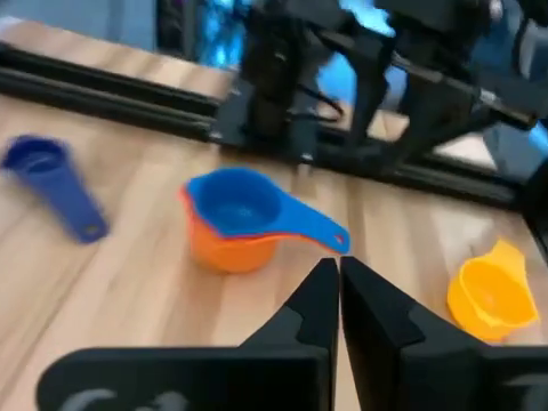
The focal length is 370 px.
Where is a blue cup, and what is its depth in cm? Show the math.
Pixel: (38, 161)
Edge pixels: (15, 140), (108, 229)
Apparent size = √((108 − 15)² + (229 − 140)²) = 129 px
Real size ≈ 10.7 cm
Distance from the camera = focal length × real size / apparent size = 370 × 10.7 / 129 = 30.7 cm
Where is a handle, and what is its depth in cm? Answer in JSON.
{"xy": [304, 223], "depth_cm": 31.2}
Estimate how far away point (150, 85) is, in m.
0.435
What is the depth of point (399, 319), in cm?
6.8
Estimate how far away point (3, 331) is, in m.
0.239
